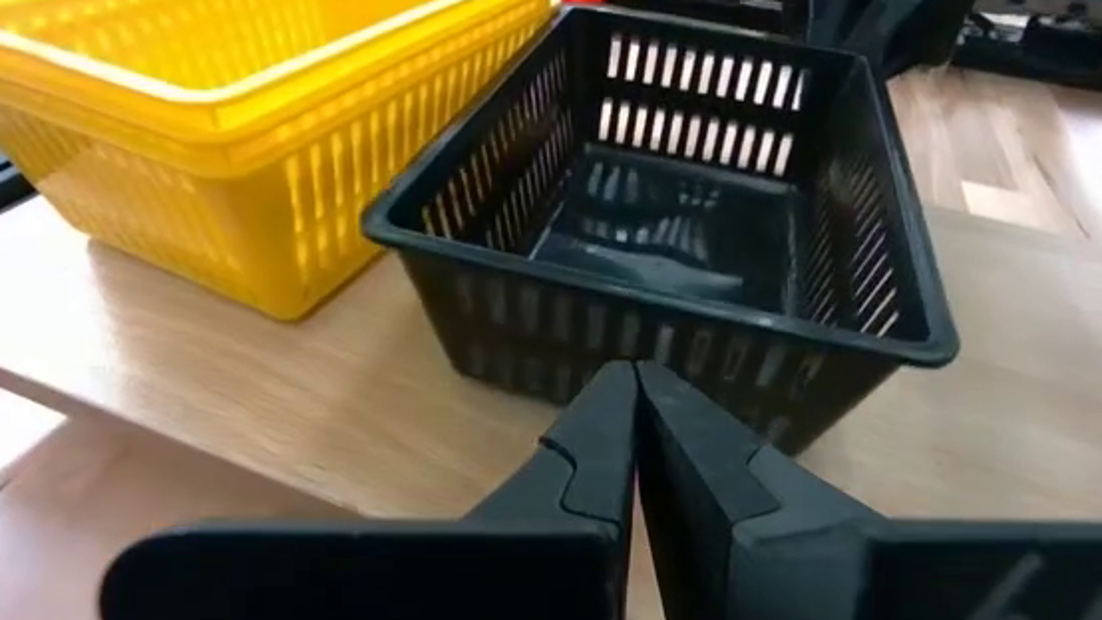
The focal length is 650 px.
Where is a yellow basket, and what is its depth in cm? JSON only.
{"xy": [211, 70], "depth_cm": 22.4}
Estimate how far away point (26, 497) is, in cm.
17.7
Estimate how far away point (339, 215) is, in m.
0.166
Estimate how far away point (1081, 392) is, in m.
0.181
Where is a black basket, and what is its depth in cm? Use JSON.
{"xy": [657, 209], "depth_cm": 23.9}
